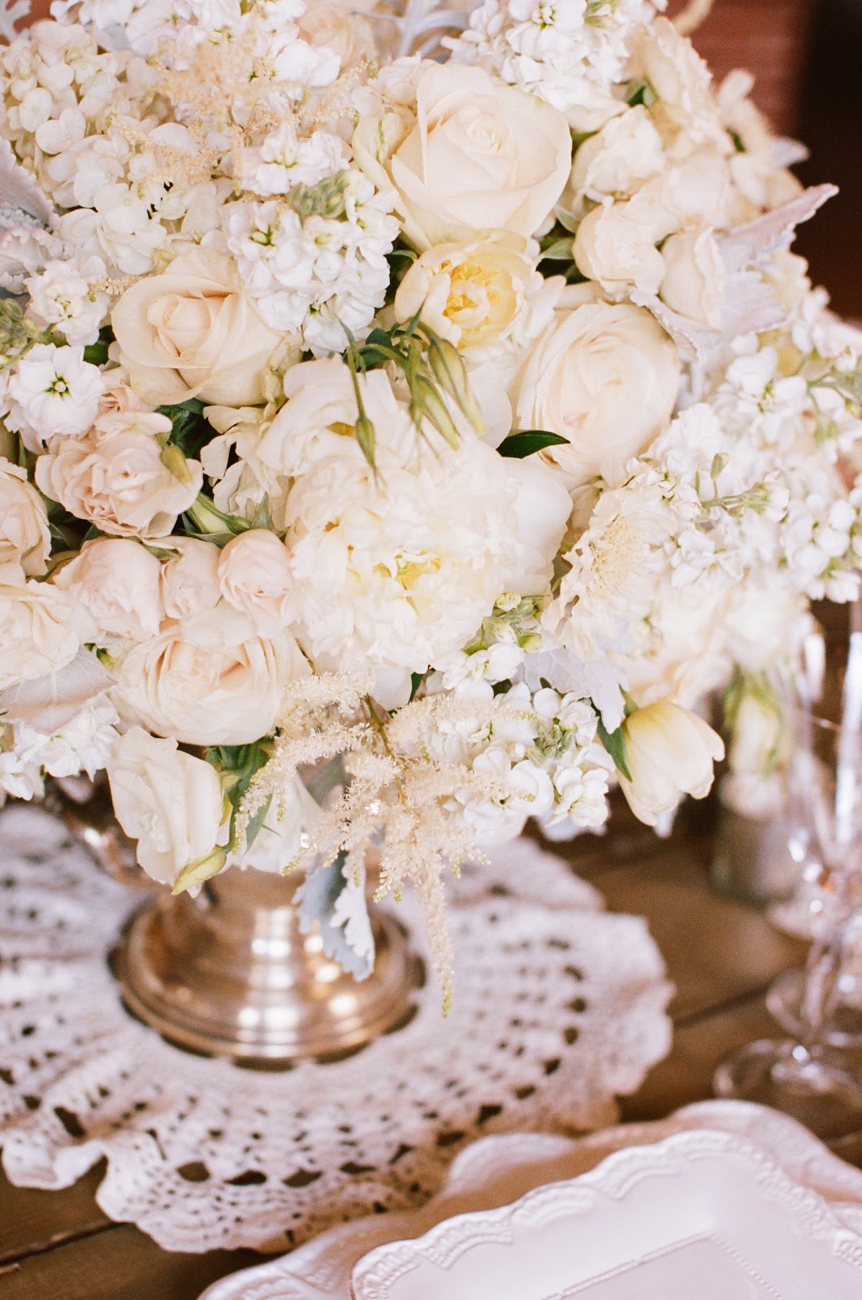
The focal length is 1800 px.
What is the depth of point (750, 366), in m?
0.702
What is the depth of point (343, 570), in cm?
59.0
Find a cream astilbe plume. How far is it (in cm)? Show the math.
Pixel: (385, 786)
Edges: (299, 682), (450, 1001)
Size in the image = sqrt((450 - 299)^2 + (1001 - 682)^2) = 353 px
Actual size: about 12.4 cm
Distance from the camera = focal length * actual size / size in the image = 1800 * 12.4 / 353 = 63.2 cm
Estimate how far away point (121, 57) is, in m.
0.653
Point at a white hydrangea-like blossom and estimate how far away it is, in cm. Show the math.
Pixel: (318, 257)
Edges: (305, 348), (331, 136)
Size in the image = sqrt((331 - 305)^2 + (348 - 136)^2) = 214 px
Actual size: about 6.9 cm
Distance from the camera = focal length * actual size / size in the image = 1800 * 6.9 / 214 = 58.0 cm
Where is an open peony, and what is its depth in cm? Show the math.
Pixel: (400, 530)
Edges: (292, 398), (478, 624)
Size in the image = sqrt((478 - 292)^2 + (624 - 398)^2) = 293 px
Actual size: about 9.7 cm
Distance from the camera = focal length * actual size / size in the image = 1800 * 9.7 / 293 = 59.6 cm
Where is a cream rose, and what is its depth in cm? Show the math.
Pixel: (468, 158)
Edges: (354, 149), (569, 162)
Size in the image = sqrt((569 - 354)^2 + (162 - 149)^2) = 215 px
Actual size: about 7.3 cm
Distance from the camera = focal length * actual size / size in the image = 1800 * 7.3 / 215 = 61.1 cm
